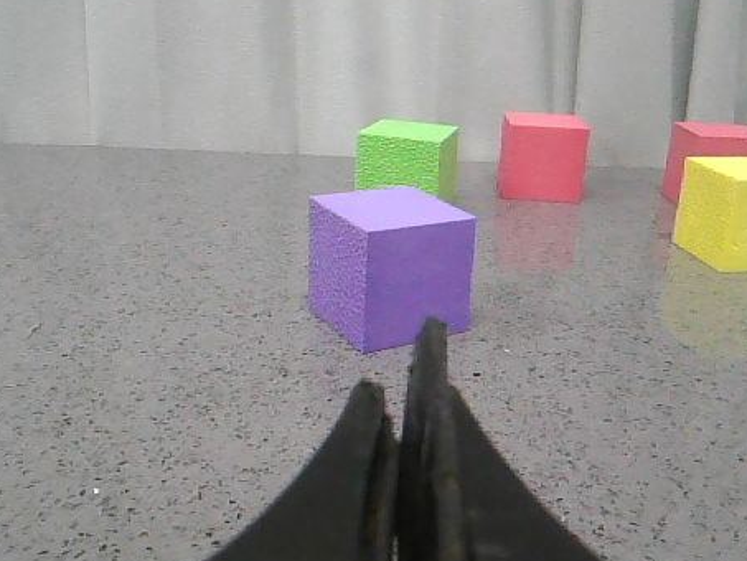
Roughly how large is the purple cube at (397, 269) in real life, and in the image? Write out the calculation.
Real size ≈ 8.1 cm
Edges: (310, 269), (472, 269)
Apparent size = 472 - 310 = 162 px
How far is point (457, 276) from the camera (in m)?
0.384
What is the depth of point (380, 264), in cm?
35.8
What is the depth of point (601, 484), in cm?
28.5
